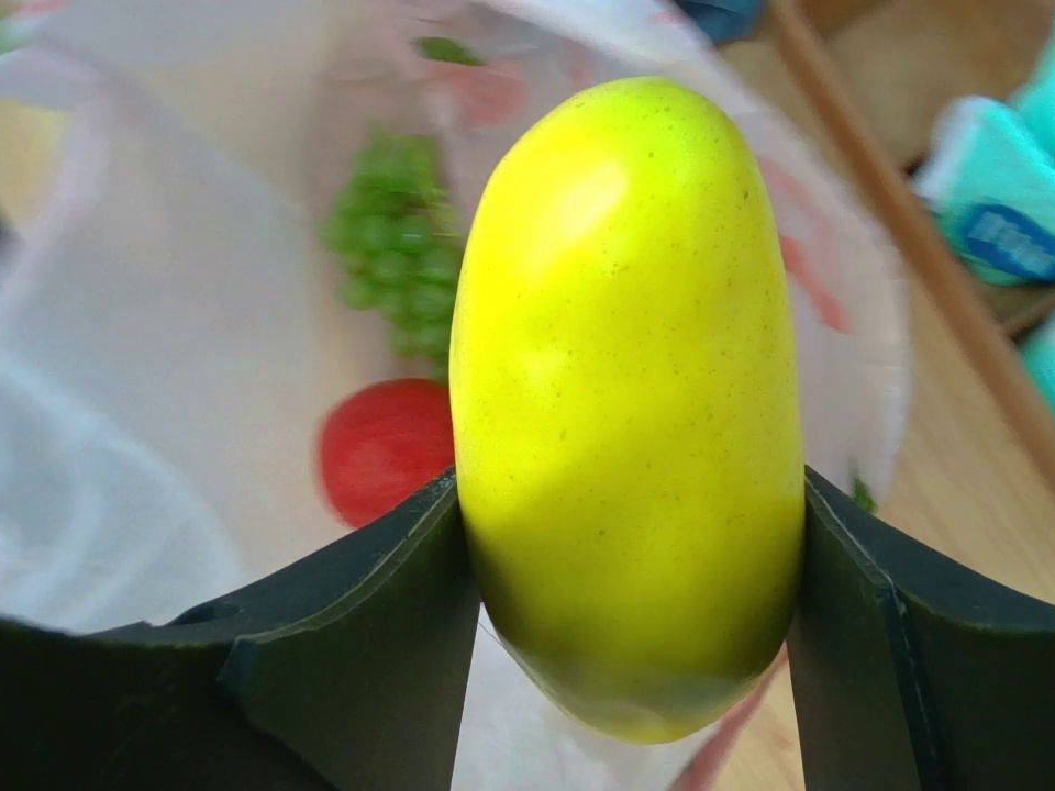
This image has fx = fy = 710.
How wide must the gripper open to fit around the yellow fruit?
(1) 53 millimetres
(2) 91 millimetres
1
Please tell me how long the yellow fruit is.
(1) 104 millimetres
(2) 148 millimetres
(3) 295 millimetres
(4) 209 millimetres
1
